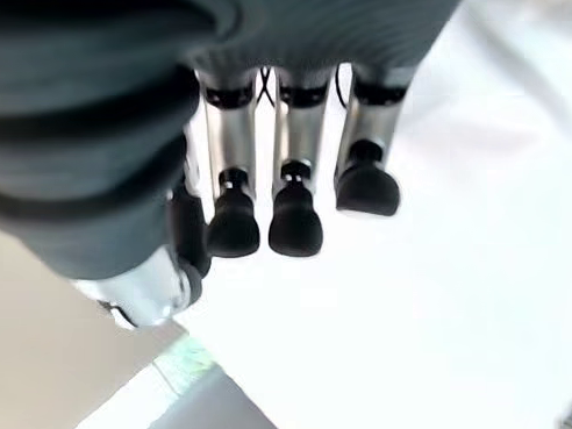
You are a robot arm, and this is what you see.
The point at 360,73 vs the point at 435,51: is the first one nearer the camera? (Y/N) -> Y
I'd like to know which is nearer the camera: the point at 233,108 or the point at 243,29. -> the point at 243,29
From the camera, how far is the point at 18,231? [cm] -> 5.8 centimeters
what is distance of the point at 88,370 to the camera
[cm] -> 106.0 centimeters
i need the depth for the point at 559,0
[cm] -> 22.9 centimeters
Please compute the straight-line distance between the point at 233,108 and the point at 435,51. [cm] -> 19.1 centimeters
